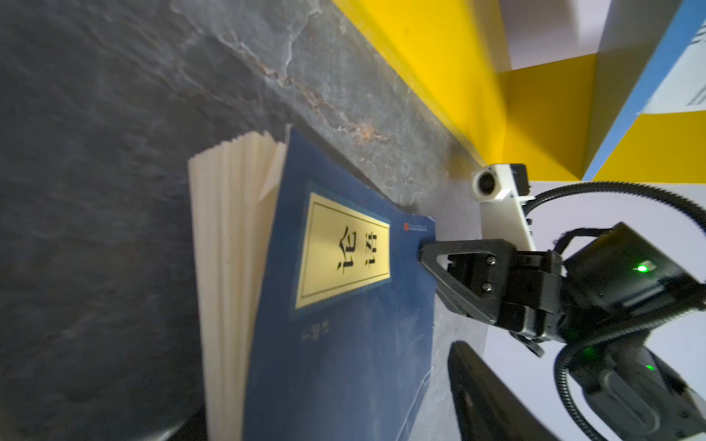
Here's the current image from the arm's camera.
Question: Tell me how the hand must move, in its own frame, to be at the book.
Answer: The fingertips need to go 1.3 cm left, 2.7 cm up and 0.7 cm forward.

